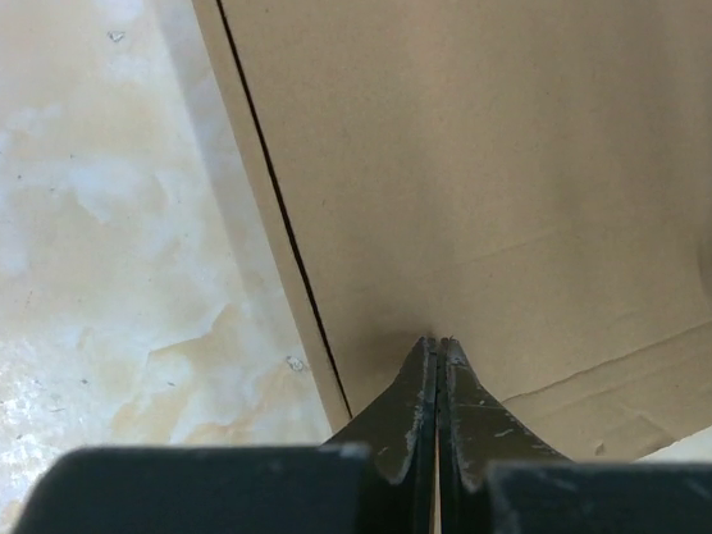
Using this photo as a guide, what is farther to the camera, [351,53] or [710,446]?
[710,446]

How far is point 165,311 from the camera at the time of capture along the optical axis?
0.173 meters

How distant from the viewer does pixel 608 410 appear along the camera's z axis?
0.154m

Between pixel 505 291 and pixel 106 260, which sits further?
pixel 106 260

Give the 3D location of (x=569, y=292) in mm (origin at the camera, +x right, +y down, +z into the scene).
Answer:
(62, 7, 154)

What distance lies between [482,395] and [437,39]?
0.100 metres

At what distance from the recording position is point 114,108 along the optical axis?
0.172 meters

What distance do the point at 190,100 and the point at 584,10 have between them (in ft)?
0.394

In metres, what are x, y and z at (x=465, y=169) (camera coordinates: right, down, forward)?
(0.031, -0.027, 0.151)

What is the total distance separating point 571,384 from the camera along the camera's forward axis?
153 millimetres

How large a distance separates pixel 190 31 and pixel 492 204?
0.104 m

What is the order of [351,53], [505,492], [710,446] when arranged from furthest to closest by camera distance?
[710,446] → [351,53] → [505,492]

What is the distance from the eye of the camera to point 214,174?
175 mm

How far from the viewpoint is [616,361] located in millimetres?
154

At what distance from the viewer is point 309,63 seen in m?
0.148

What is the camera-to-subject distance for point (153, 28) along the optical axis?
0.174 metres

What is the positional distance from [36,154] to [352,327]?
0.103 meters

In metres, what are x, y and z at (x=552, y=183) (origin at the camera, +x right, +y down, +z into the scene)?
(0.057, -0.024, 0.154)

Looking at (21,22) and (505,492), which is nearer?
(505,492)

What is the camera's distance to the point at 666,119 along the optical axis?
15.8 centimetres

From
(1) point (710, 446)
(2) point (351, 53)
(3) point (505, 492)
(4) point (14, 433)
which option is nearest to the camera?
(3) point (505, 492)

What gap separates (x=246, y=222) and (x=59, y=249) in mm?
52
